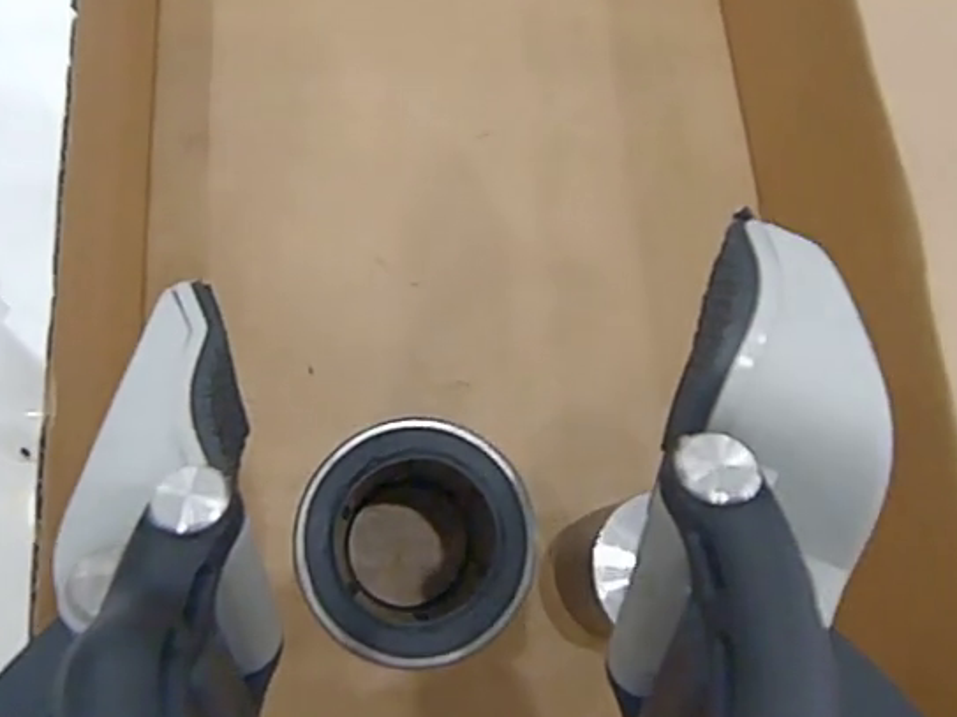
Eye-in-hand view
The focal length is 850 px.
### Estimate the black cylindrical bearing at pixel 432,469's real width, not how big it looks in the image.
5.1cm.

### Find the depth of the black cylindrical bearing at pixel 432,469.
19.3cm.

